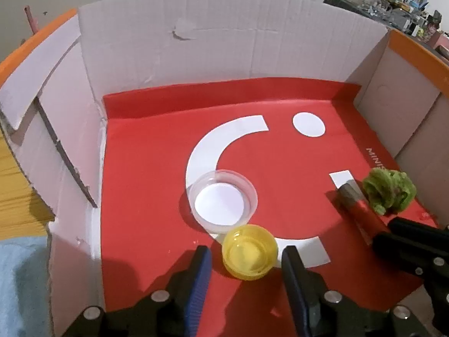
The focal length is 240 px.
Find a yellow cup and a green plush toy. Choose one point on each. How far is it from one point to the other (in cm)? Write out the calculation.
Yellow cup: at (248, 248), depth ≈ 12.8 cm
Green plush toy: at (390, 190), depth ≈ 14.7 cm
Difference in the image plane ≈ 10.7 cm
Depth difference = 14.7 - 12.8 = 1.9 cm
Total distance = √(difference in the image plane² + depth difference²) = √(10.7² + 1.9²) = 10.9 cm
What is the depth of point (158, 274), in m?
0.119
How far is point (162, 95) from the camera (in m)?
0.175
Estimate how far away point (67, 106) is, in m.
0.100
